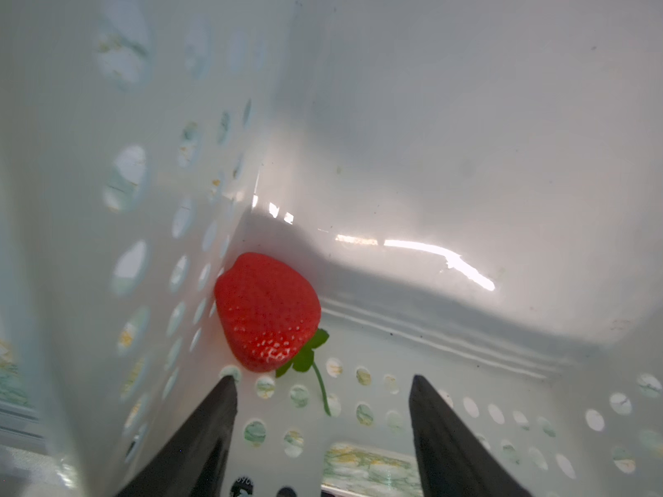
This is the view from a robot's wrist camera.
**Which side of the fingers is the white perforated basket at 465,129 on, and how far over? No need to be exact.**
Maybe 53 mm right.

**Quick one: depth of the white perforated basket at 465,129? No need to be exact.**
The camera is 99 mm from the white perforated basket at 465,129.

